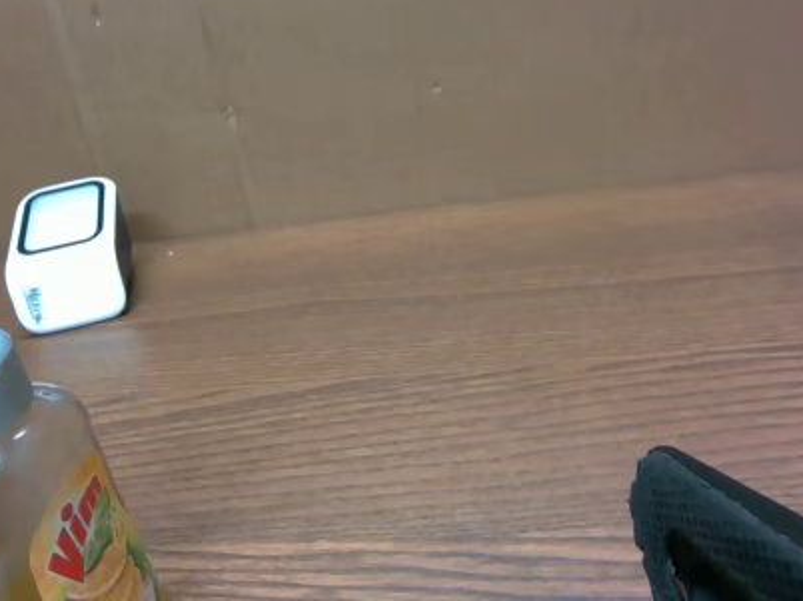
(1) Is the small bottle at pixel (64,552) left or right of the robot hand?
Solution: Confirmed: left.
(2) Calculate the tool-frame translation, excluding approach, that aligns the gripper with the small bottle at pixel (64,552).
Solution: It's 3.4 inches to the left and 4.3 inches down in the gripper's frame.
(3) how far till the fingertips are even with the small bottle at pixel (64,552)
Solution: About 3.0 inches, forward only.
